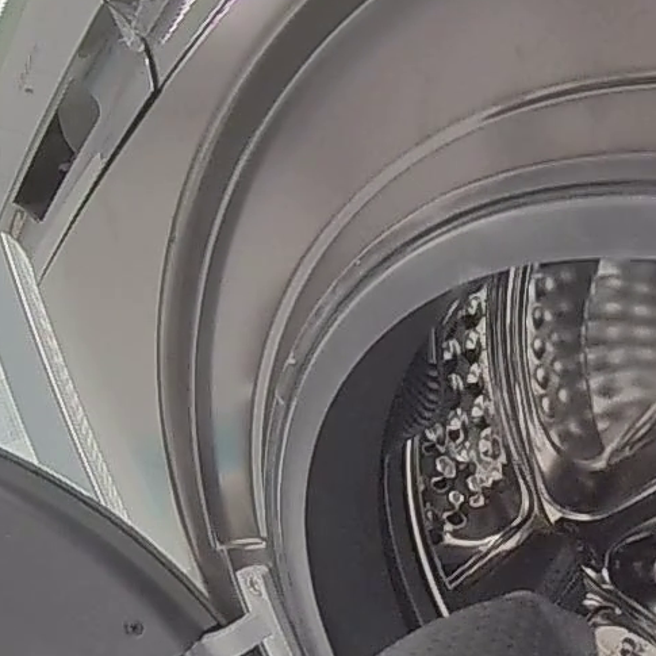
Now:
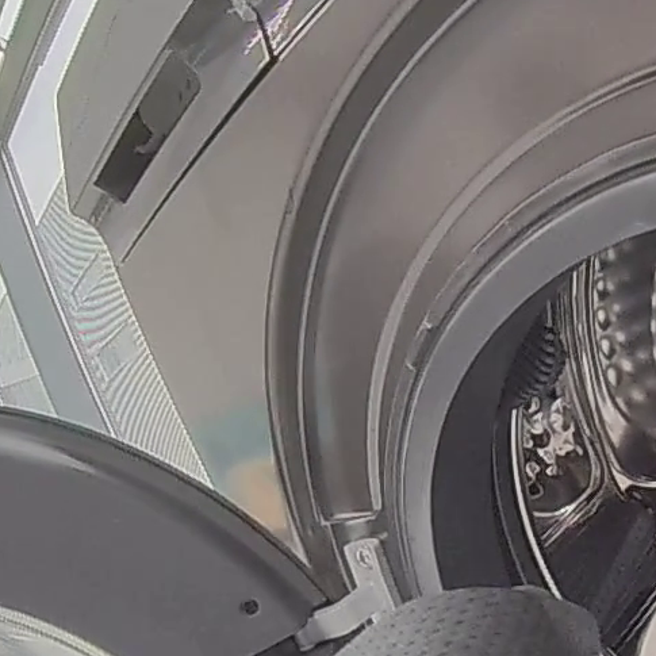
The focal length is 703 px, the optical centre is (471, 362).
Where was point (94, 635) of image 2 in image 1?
out of view
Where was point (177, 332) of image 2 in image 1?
[87, 350]
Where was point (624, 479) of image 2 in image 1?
[554, 510]
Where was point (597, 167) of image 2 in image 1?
[439, 208]
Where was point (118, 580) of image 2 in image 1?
[8, 595]
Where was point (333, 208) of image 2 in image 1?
[213, 238]
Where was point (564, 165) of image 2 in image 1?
[412, 205]
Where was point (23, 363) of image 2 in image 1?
out of view
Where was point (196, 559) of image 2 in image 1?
[84, 577]
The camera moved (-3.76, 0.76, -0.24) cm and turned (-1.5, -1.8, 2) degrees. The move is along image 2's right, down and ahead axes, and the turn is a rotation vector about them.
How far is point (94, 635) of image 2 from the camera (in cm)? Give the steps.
Match in image 1: out of view, so can't triangulate
Depth ≈ 26.8 cm
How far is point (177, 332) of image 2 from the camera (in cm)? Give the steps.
Match in image 1: (87, 350)
Lens distortion: too large to triangulate
Depth ≈ 34.9 cm
